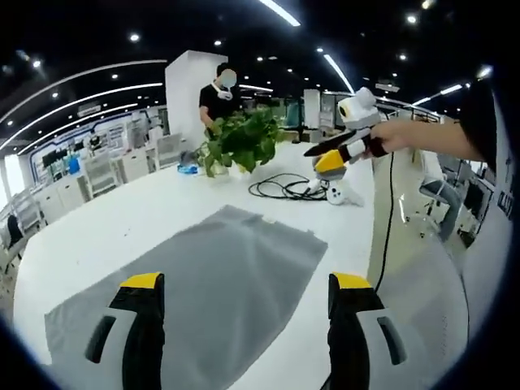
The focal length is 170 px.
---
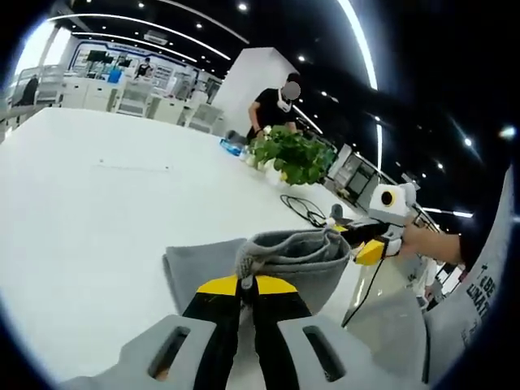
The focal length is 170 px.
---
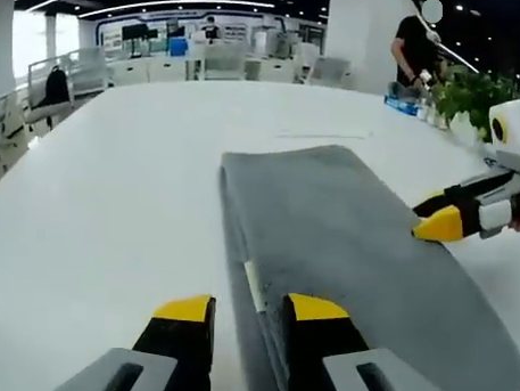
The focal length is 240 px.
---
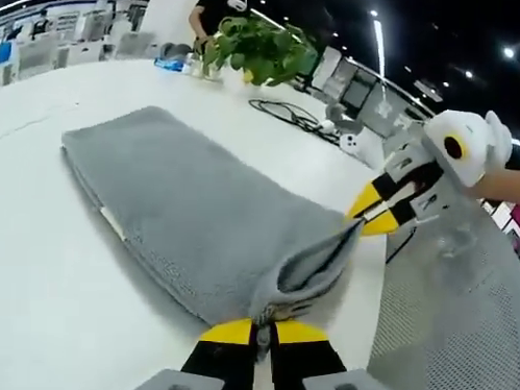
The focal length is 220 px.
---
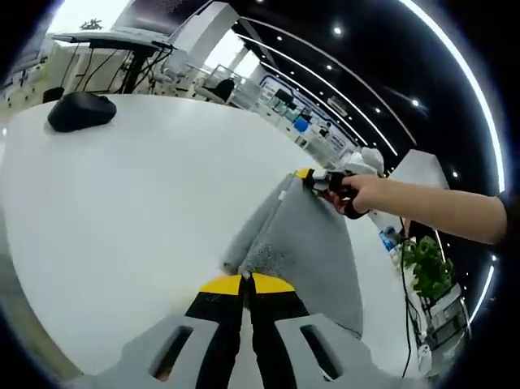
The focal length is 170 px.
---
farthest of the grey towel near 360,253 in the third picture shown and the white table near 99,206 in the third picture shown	the white table
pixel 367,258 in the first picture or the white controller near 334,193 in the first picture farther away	the white controller near 334,193 in the first picture
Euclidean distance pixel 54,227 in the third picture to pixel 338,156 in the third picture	332 mm
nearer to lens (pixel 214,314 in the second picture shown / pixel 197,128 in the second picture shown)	pixel 214,314 in the second picture shown
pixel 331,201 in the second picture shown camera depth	1314 mm
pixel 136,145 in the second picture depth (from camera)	474 mm
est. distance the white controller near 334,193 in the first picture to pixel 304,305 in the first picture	394 mm
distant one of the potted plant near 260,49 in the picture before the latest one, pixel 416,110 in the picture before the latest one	pixel 416,110 in the picture before the latest one
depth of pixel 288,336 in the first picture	195 mm
